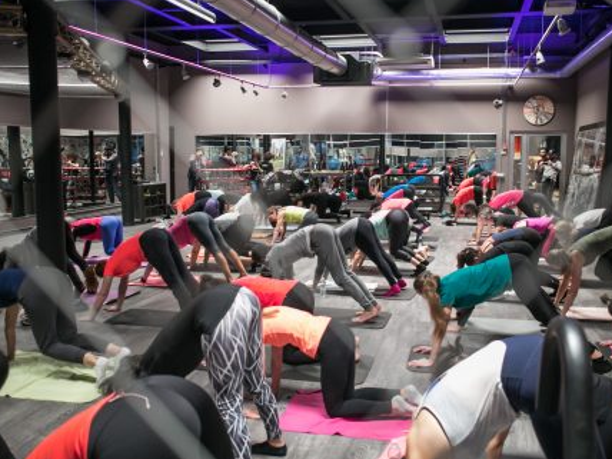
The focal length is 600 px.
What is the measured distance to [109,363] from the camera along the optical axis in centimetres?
372

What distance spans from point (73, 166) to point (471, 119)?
969 centimetres

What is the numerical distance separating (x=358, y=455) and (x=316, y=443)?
0.26 metres

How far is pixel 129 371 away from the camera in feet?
9.77

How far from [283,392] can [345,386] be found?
2.30 ft

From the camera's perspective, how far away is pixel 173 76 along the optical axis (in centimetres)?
1608

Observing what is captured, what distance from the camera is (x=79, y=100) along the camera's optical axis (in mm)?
13952

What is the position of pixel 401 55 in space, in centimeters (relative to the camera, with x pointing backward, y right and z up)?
(-1172, 189, 347)

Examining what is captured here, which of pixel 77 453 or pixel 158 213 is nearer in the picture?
pixel 77 453

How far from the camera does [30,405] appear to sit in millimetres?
3965

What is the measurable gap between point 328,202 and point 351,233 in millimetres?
6347

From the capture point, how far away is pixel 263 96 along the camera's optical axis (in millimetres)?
15669

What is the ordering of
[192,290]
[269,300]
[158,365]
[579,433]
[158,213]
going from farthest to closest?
1. [158,213]
2. [192,290]
3. [269,300]
4. [158,365]
5. [579,433]

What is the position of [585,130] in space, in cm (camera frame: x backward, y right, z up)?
(-1213, 587, 207)

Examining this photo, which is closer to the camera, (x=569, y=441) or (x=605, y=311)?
(x=569, y=441)

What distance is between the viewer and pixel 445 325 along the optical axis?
4.25 metres

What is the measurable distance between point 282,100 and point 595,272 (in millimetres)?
10120

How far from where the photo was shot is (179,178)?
16078mm

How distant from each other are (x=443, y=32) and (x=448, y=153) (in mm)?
4255

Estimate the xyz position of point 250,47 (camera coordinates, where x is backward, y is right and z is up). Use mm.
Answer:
(-13677, -1245, 4143)

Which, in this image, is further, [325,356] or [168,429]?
[325,356]

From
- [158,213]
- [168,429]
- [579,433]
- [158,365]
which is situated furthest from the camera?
[158,213]

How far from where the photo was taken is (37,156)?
17.6ft
